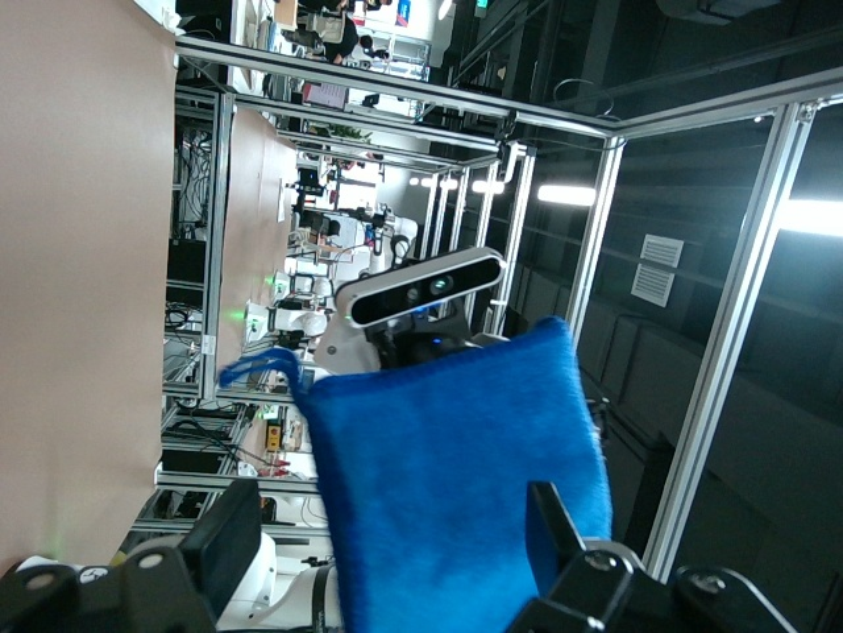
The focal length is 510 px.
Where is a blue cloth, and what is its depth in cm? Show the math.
Pixel: (455, 489)
Edges: (329, 527), (602, 454)
Size in pixels = √((602 − 329)² + (527 − 454)²) = 283 px
Actual size ≈ 11.5 cm
Depth = focal length × actual size ÷ size in pixels = 510 × 11.5 ÷ 283 = 20.7 cm
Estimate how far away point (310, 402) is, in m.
0.19
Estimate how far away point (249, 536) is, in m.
0.14
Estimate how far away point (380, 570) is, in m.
0.19
